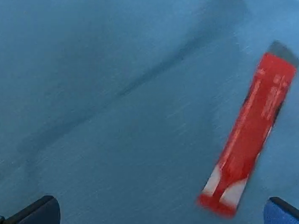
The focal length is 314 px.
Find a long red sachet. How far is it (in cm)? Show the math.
Pixel: (250, 133)
Opposite edges: (234, 123), (267, 137)
Apparent span = sqrt((267 - 234)**2 + (137 - 123)**2) = 36 px
Physical span ~ 2.2 cm
Distance from the camera = focal length * physical span / apparent span = 314 * 2.2 / 36 = 19.2 cm
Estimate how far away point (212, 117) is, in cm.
18.9
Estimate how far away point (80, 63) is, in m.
0.195
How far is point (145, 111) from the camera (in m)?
0.191
